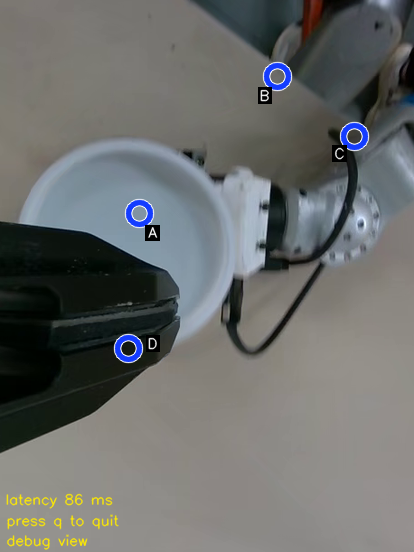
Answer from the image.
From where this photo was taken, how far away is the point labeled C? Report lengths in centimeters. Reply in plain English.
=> About 28.5 cm.
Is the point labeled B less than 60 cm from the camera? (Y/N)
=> Y
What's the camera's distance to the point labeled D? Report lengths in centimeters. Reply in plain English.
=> Close to 6.7 cm.
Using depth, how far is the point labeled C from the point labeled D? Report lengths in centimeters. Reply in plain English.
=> That's roughly 28.7 cm.
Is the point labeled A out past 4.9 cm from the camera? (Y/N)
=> Y
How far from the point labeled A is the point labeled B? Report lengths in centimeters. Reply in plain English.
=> Just about 20.3 cm.
